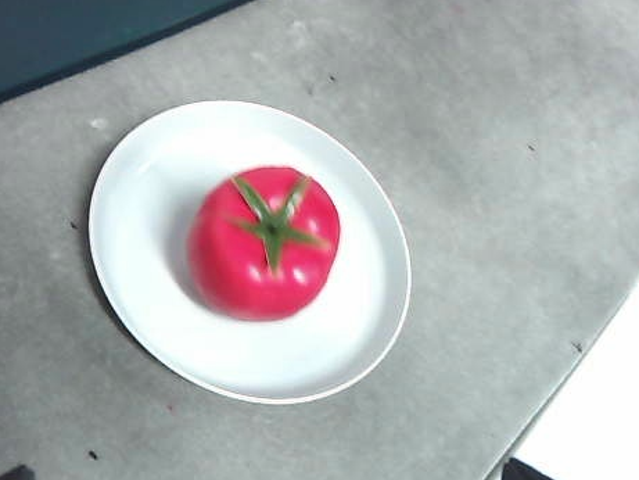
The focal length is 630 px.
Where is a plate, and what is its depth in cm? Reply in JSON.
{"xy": [150, 204], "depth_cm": 35.4}
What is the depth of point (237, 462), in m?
0.32
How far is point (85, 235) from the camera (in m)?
0.34
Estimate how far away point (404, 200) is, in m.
0.43
